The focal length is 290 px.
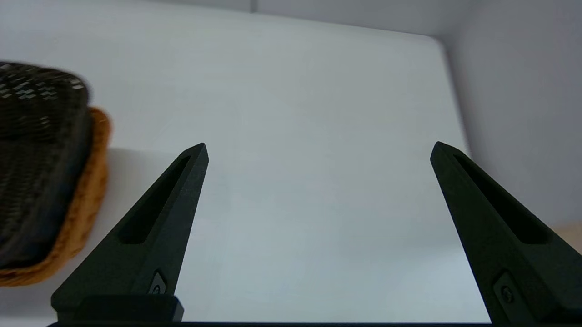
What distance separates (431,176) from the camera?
44.6 centimetres

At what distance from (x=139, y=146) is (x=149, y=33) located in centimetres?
22.5

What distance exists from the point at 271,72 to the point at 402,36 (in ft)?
0.947

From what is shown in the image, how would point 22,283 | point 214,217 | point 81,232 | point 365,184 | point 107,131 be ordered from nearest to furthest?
point 22,283 < point 81,232 < point 107,131 < point 214,217 < point 365,184

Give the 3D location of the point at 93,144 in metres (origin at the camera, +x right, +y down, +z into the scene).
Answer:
(-0.216, -0.023, 0.318)

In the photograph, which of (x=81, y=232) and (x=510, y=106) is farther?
(x=510, y=106)

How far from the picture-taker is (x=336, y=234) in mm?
387

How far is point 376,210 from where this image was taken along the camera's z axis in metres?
0.409

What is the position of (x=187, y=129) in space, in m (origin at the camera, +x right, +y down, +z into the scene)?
(-0.154, -0.054, 0.431)

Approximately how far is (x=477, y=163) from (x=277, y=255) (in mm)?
360

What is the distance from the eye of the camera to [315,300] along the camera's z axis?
1.142ft

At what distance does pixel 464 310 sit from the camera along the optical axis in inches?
14.27

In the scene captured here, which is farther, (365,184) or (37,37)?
(37,37)

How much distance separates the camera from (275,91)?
1.580ft

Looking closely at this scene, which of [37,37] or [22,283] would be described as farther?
[37,37]

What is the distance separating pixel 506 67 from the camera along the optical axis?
43.9cm

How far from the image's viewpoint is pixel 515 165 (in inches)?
16.05

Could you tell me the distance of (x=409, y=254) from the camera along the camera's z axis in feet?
1.268

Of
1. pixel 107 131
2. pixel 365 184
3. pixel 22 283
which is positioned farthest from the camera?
pixel 365 184

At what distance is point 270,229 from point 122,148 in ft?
0.768

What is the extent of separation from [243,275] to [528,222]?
31.7cm

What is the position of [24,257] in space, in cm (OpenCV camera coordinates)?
(-22.5, 7.7, 24.6)

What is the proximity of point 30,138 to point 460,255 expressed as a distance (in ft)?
1.691
